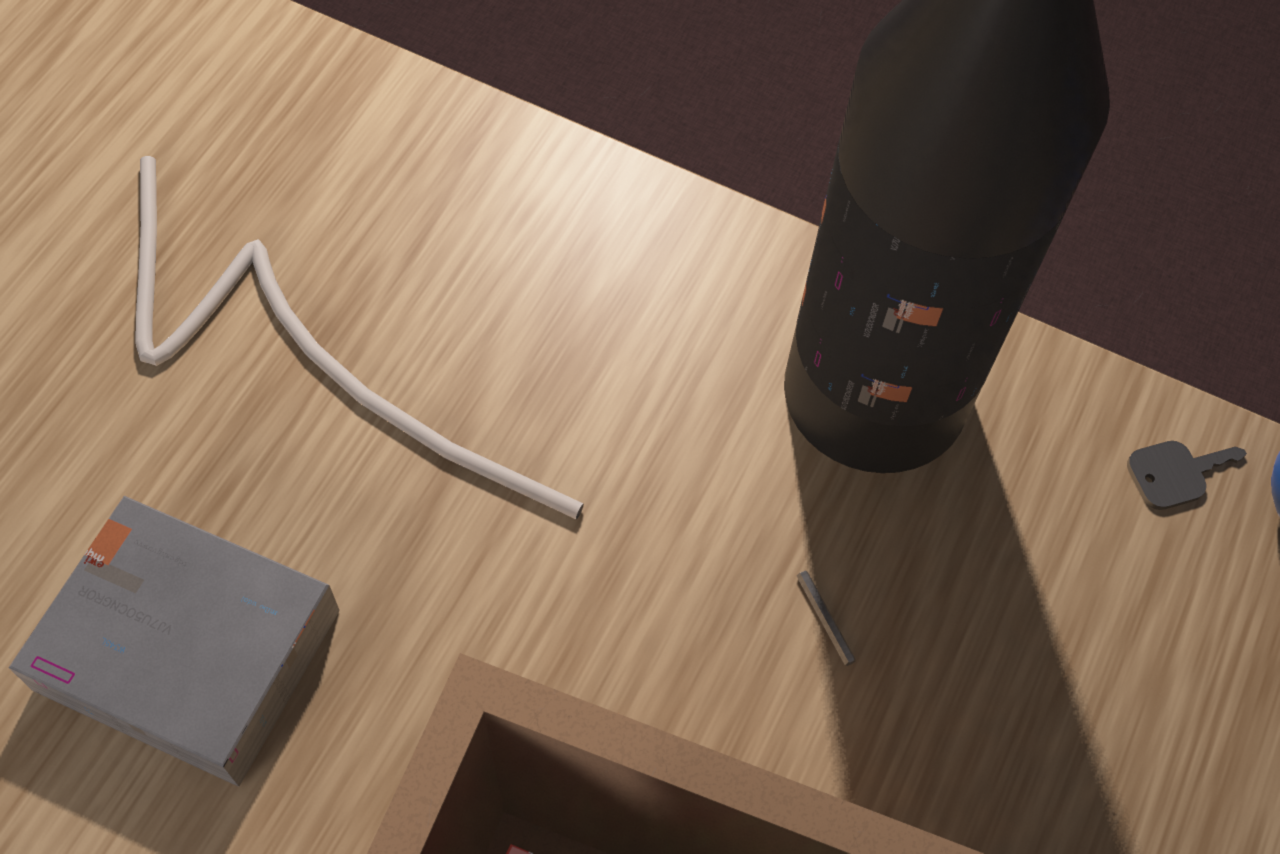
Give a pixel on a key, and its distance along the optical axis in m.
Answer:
[1174,472], 0.595 m

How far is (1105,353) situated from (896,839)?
0.288 metres

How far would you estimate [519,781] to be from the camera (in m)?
0.476

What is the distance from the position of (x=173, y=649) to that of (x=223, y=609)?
22mm

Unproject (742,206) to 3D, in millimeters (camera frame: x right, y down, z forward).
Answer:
(45, -96, 653)

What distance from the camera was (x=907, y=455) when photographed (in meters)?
0.581

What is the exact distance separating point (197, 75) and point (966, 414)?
1.230 feet

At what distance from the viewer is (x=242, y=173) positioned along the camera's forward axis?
0.653 m

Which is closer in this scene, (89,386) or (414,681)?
(414,681)

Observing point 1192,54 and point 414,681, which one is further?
point 1192,54

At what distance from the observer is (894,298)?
489 mm

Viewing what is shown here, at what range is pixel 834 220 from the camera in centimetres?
49.2

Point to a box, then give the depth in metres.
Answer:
(178, 639), 0.524 metres

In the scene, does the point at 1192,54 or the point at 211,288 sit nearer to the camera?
the point at 211,288

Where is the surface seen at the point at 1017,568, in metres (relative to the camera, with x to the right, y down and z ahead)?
(0.146, 0.055, 0.576)

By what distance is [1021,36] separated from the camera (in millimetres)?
401

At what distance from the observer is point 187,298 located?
62.2 cm

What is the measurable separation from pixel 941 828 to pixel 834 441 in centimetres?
15.0

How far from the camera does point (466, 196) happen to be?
0.651 m
